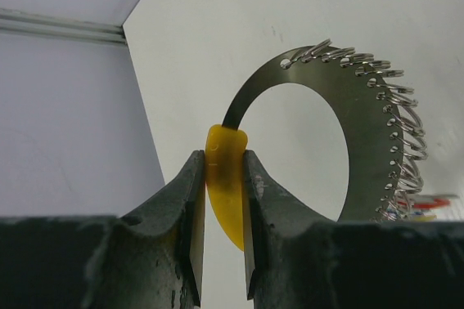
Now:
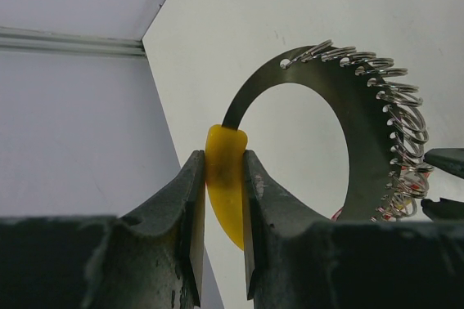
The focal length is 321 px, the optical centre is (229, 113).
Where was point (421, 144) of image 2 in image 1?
moved
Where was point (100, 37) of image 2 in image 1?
[76, 20]
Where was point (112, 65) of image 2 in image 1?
[89, 52]
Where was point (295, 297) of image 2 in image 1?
on the gripper
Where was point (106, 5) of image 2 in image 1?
out of view
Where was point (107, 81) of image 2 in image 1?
[83, 69]
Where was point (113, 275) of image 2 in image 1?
on the gripper
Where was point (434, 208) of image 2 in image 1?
moved
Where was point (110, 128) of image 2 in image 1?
[85, 121]
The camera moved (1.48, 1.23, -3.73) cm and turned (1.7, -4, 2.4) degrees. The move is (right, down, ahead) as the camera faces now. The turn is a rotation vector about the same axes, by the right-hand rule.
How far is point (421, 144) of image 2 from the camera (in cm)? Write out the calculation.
Same point in image 1: it moved, so can't triangulate
Depth by eye ≈ 14.0 cm
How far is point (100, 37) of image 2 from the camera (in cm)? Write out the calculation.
Same point in image 1: (76, 20)
Lens distortion: small
With the camera's turn undone = (76, 20) rotated by (-1.7, 4, -2.4) degrees = (100, 39)
Disparity in y = 39 - 37 = 2 px, too small to triangulate
Depth by eye ≈ 71.1 cm
